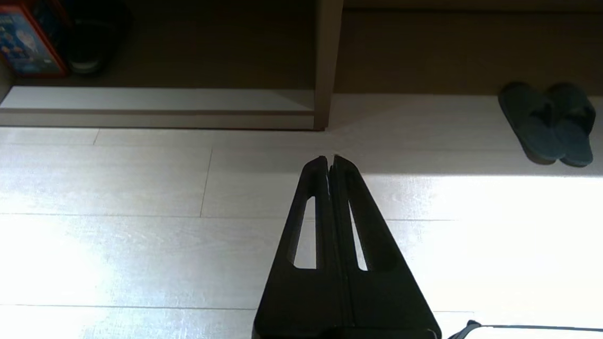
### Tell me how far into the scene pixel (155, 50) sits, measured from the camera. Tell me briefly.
It's about 94.1 centimetres away.

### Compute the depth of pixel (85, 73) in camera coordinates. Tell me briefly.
It's about 85.8 centimetres away.

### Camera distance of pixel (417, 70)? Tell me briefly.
It's about 101.3 centimetres away.

